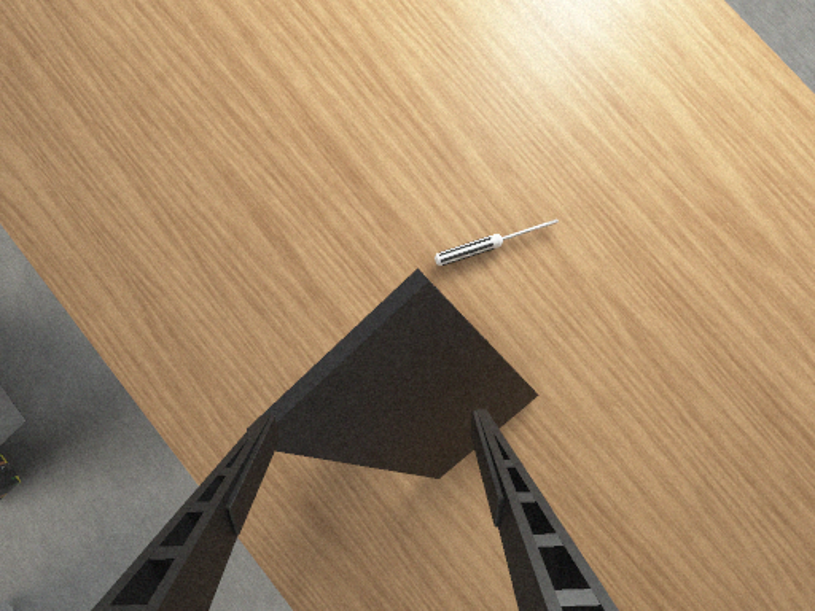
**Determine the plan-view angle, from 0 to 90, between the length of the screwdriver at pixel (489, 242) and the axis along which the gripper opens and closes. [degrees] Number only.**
16

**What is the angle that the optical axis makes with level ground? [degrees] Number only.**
83

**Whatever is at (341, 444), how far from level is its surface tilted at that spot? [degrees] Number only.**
50

